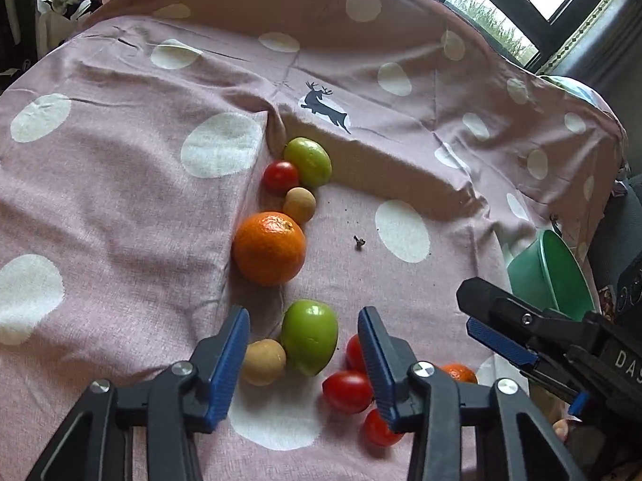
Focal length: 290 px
(1) Across, is the smooth green fruit near (311,323) bigger than 2 centimeters?
A. No
B. Yes
Solution: B
